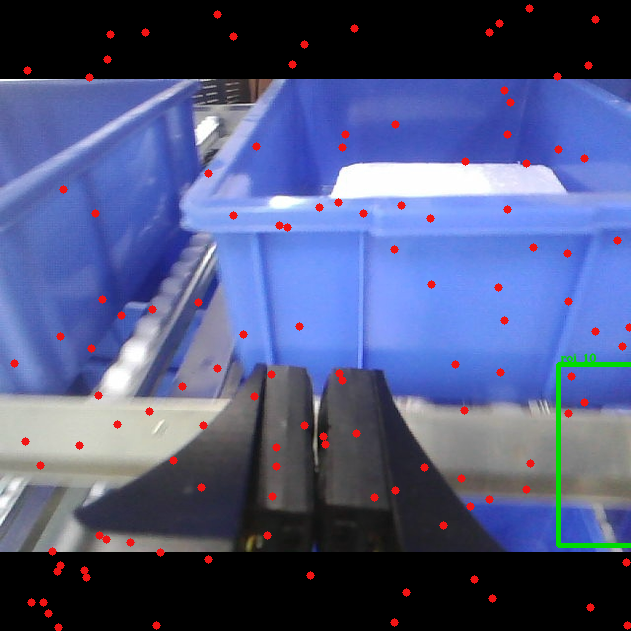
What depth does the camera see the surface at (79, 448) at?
roughly 14 in

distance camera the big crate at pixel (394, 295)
roughly 13 in

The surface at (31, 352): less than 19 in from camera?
yep

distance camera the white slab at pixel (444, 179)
roughly 22 in

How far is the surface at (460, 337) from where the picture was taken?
roughly 14 in

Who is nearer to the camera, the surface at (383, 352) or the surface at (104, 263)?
the surface at (383, 352)

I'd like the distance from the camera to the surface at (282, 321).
roughly 14 in

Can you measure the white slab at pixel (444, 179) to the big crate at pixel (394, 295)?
roughly 11 in

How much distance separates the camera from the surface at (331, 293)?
roughly 13 in

